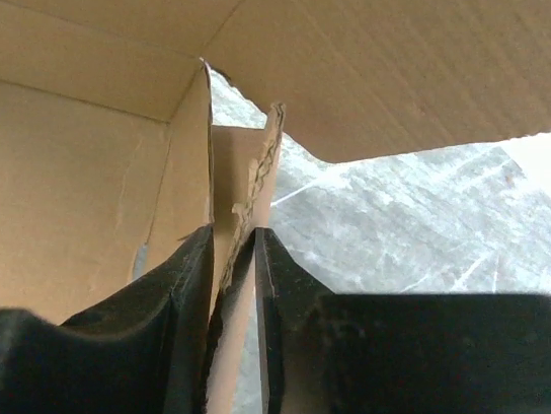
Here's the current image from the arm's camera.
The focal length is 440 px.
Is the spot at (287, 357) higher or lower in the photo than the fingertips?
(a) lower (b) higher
a
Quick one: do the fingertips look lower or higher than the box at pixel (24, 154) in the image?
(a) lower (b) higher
a
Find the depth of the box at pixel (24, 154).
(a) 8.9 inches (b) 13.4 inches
a
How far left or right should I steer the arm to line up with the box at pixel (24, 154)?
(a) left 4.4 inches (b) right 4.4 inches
a
